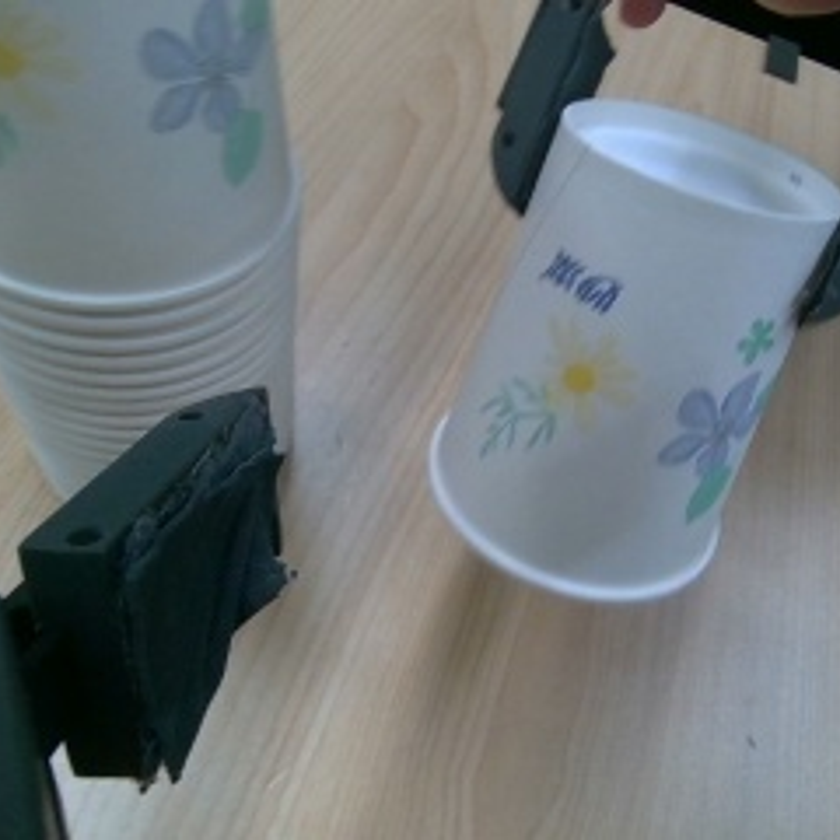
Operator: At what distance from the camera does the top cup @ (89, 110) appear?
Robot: ~11.2 centimeters.
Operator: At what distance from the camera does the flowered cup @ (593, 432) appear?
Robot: ~13.9 centimeters.
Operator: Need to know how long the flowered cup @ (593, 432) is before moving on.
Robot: ~9.6 centimeters.
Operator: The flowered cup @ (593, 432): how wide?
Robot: ~5.4 centimeters.
